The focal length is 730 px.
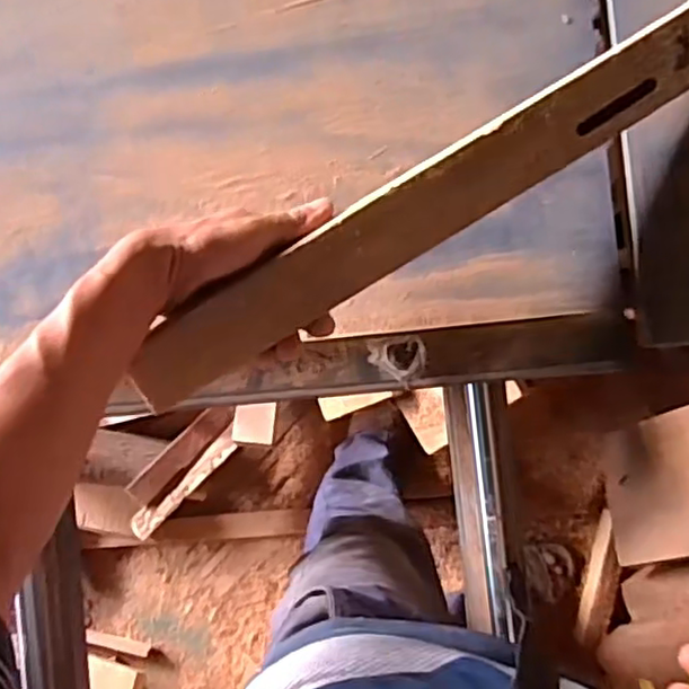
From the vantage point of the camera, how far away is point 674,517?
1.153 meters

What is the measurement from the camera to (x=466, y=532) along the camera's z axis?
0.657 meters

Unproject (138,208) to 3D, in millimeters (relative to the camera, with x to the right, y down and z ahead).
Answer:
(-178, -117, 616)

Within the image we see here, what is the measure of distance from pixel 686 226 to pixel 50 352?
18.37 inches

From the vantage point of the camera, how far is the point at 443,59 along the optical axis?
59.5 centimetres

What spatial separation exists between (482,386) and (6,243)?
430 mm

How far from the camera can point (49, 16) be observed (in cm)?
61.9

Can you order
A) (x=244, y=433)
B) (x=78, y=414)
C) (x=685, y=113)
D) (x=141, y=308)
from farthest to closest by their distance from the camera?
(x=244, y=433)
(x=685, y=113)
(x=141, y=308)
(x=78, y=414)

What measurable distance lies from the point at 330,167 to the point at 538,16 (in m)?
0.198

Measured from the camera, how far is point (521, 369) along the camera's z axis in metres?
0.585

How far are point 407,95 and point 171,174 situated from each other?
0.678 ft

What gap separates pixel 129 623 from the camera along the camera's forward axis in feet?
4.362

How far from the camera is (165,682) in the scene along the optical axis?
1321 mm

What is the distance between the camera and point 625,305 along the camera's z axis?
0.581 m

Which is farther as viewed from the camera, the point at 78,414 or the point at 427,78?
the point at 427,78

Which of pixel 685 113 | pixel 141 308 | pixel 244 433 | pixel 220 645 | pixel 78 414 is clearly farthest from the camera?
pixel 220 645

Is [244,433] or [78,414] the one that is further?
[244,433]

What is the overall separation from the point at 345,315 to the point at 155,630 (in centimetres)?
98.1

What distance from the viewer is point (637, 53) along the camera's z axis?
0.525 meters

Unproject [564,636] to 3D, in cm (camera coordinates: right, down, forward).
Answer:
(35.0, 47.1, 121.2)

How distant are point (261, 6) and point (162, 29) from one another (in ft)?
0.286

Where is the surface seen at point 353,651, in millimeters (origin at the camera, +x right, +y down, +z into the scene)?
(4, 197, 472)

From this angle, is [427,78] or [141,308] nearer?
[141,308]
